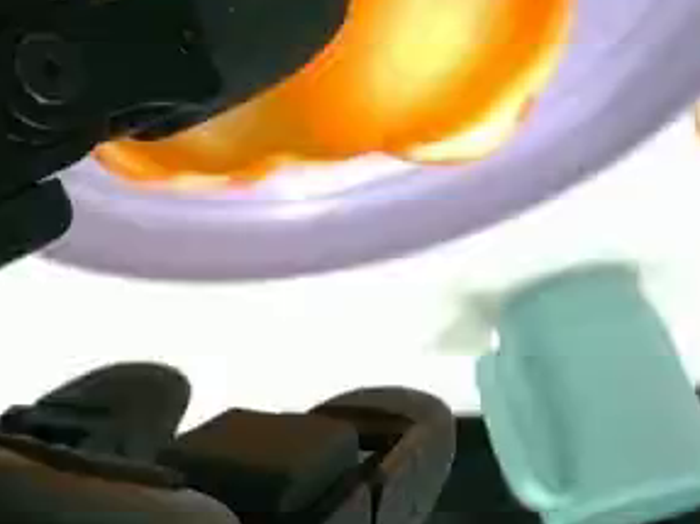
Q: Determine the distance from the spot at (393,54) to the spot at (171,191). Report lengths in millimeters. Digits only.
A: 112
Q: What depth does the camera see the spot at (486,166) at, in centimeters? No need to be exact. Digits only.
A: 30
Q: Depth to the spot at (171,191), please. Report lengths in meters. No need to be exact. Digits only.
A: 0.27
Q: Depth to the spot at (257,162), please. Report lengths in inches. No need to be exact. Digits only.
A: 8
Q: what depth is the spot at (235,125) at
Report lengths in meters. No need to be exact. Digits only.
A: 0.19
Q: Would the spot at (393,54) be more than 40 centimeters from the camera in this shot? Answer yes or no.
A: No.
